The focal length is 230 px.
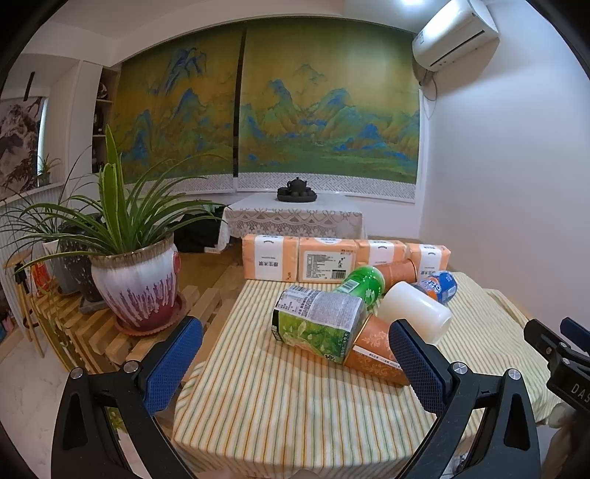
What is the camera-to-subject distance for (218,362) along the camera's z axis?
0.252 m

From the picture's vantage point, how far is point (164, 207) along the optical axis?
288 mm

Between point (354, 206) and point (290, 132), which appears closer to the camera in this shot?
point (354, 206)

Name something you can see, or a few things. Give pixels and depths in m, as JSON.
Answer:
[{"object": "green bottle", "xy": [363, 284], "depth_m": 0.343}, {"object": "orange patterned paper cup", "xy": [372, 350], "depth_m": 0.216}, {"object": "green-labelled bottle", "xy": [317, 321], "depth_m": 0.241}, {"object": "striped tablecloth", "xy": [288, 413], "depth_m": 0.192}, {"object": "blue-orange bottle", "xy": [439, 286], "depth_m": 0.333}, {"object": "white container", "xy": [413, 313], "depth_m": 0.267}]

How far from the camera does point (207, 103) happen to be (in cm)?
149.2

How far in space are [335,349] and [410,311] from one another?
124 millimetres

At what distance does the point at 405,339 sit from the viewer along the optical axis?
0.091 metres

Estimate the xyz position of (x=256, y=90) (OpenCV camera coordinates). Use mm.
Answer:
(-316, -1276, 1460)

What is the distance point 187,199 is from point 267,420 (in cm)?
195.9

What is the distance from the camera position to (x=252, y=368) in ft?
0.817

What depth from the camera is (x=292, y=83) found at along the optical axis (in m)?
1.427

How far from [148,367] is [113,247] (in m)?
0.289

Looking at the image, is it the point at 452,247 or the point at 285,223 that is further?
the point at 452,247

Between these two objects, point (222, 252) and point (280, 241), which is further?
point (222, 252)

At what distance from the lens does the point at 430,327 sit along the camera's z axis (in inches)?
9.50

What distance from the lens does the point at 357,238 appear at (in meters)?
1.107

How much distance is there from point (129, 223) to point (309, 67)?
1.820 m

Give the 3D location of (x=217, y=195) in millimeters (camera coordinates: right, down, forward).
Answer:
(-660, -460, 1785)
